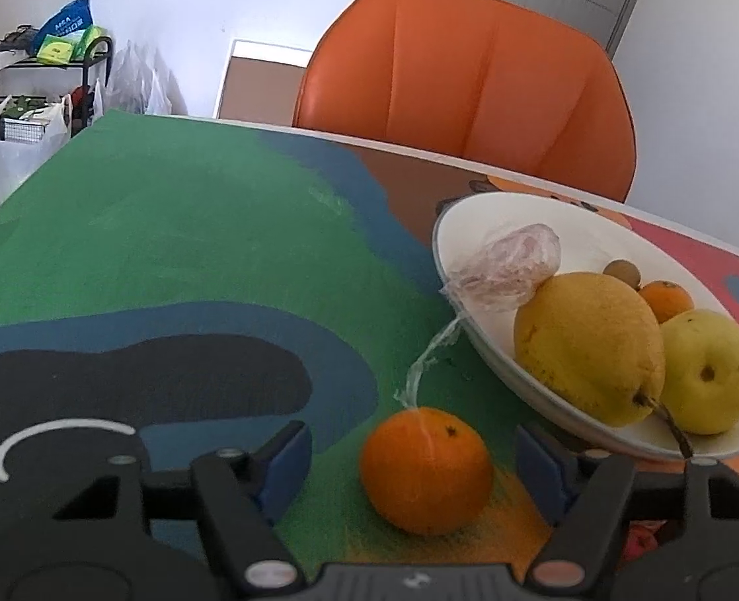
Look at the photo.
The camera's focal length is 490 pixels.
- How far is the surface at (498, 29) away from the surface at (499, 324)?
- 601 millimeters
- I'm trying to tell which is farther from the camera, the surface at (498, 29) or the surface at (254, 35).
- the surface at (254, 35)
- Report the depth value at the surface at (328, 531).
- 146 millimeters
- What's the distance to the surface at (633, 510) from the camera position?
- 84 millimeters
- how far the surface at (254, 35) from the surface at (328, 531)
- 1771 millimeters
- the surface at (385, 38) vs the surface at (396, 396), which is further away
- the surface at (385, 38)
